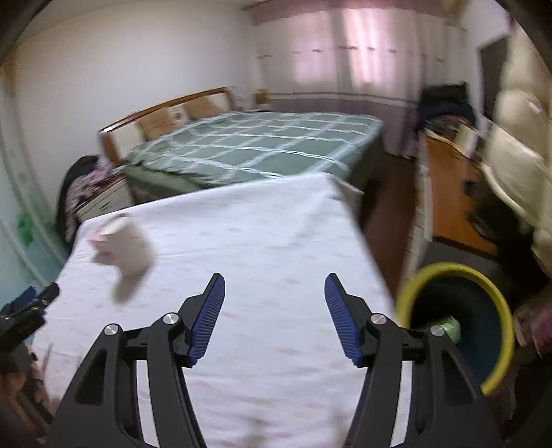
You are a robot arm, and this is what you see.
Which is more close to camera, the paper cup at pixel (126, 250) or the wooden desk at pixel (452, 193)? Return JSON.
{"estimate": "paper cup"}
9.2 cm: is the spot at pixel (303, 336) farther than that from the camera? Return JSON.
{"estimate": true}
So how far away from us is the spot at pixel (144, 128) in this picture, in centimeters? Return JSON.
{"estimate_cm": 178.8}
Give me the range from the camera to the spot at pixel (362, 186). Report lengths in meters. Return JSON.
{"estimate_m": 1.372}
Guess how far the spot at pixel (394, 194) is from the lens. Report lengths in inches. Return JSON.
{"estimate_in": 67.7}
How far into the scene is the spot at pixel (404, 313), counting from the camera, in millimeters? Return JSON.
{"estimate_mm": 220}
